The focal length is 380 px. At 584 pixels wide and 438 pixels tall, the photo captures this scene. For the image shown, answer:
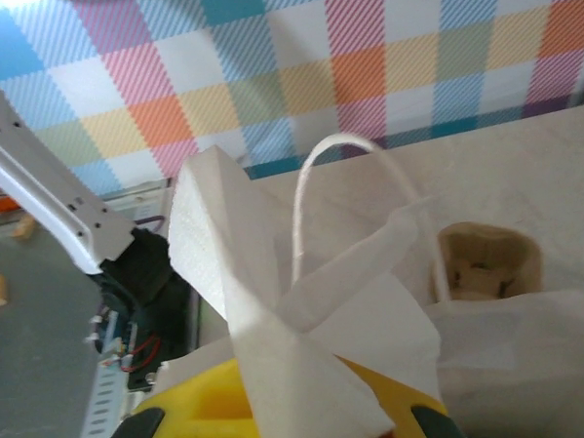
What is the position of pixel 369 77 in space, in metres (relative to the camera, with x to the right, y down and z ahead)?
(0.130, -0.239, 0.653)

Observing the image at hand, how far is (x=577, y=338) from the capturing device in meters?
0.18

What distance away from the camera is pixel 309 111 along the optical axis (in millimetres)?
682

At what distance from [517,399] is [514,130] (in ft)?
1.87

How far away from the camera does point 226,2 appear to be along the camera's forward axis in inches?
21.34

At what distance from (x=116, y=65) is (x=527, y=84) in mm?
709

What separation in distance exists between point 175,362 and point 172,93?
21.62 inches

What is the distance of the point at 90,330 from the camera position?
525 millimetres

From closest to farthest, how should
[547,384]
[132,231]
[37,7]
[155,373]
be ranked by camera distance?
[547,384] → [132,231] → [155,373] → [37,7]

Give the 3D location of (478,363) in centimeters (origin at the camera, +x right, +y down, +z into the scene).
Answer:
(9.4, 7.3, 19.3)

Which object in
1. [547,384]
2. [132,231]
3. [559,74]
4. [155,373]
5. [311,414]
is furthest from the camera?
[559,74]

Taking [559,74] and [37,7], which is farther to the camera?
[559,74]

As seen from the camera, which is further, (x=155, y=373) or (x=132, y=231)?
(x=155, y=373)

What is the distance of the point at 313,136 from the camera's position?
2.363 feet

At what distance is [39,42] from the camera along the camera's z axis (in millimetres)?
549

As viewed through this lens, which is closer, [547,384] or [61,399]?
[547,384]

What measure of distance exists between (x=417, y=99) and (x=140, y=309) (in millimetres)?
573

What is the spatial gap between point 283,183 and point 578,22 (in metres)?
0.55

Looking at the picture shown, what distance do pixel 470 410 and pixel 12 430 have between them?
0.51 m

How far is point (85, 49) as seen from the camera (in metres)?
0.56

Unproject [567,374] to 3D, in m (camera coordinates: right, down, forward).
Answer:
(0.139, 0.078, 0.195)

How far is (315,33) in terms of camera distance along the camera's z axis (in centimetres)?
59.0

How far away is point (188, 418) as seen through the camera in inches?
2.36
